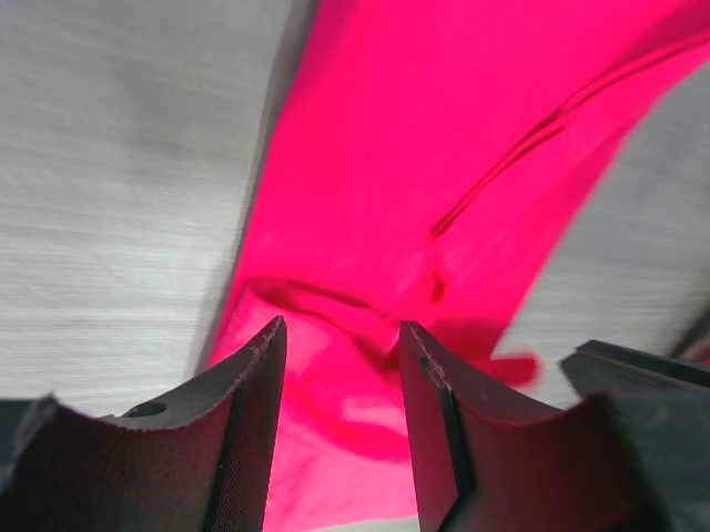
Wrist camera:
Still short of the cloth near x=444, y=166 after the jaws advance 5 centimetres straight ahead?
1. No 2. Yes

2

Relative to my gripper, is the cloth near x=444, y=166 on the left or the right?
1. right 2. left

1

